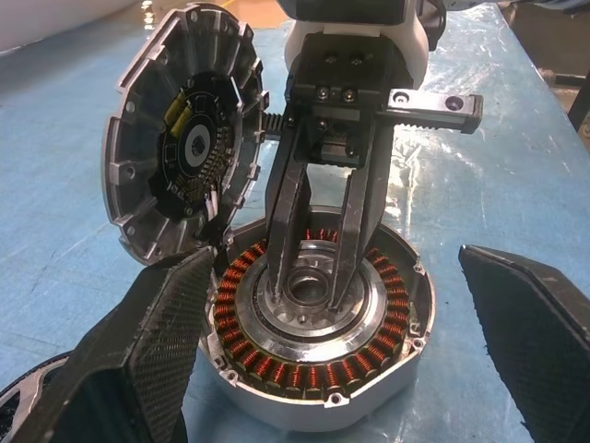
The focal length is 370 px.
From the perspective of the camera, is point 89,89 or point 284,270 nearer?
point 284,270

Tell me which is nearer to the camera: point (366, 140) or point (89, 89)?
point (366, 140)

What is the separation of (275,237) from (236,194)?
3.4 centimetres

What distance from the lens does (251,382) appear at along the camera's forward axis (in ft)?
0.410

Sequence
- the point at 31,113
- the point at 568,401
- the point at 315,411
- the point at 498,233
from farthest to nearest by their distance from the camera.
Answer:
1. the point at 31,113
2. the point at 498,233
3. the point at 315,411
4. the point at 568,401

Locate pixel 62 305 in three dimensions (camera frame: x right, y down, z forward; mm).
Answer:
(-117, 41, 179)

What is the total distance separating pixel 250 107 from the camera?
0.153m

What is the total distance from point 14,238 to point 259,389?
193 mm

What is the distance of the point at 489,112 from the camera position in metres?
0.331

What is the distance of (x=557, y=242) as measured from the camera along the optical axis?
202mm

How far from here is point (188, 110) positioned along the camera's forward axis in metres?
0.120

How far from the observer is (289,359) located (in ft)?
0.411

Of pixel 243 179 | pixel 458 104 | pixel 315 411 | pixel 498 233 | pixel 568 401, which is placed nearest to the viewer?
pixel 568 401

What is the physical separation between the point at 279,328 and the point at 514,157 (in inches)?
9.43

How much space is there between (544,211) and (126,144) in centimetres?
23.7

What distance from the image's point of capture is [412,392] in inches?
5.56

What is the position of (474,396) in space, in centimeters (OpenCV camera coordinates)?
(6.9, 6.7, 13.9)

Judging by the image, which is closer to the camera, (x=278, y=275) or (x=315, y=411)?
(x=315, y=411)

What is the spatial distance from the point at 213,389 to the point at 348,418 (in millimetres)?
57

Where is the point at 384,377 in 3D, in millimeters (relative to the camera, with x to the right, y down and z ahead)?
(28, 48, 113)

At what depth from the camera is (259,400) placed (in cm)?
11.3

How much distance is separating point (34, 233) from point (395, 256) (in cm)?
21.5

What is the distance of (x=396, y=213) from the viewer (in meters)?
0.223
